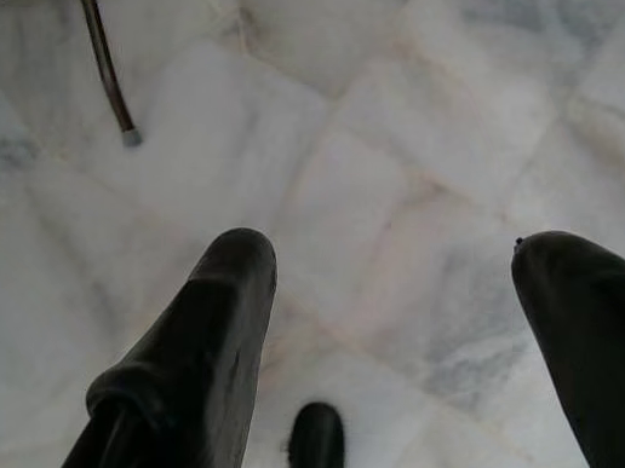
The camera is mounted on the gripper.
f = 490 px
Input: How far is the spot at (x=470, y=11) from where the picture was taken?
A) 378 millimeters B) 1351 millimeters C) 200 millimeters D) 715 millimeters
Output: D
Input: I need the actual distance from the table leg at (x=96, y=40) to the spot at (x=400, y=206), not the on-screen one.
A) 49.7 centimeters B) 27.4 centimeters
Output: A
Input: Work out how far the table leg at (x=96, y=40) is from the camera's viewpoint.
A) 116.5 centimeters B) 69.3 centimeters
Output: B
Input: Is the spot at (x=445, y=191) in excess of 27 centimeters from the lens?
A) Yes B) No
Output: A
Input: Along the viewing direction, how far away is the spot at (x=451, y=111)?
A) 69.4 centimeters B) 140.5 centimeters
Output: A
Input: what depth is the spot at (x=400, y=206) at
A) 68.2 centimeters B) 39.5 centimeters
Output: A
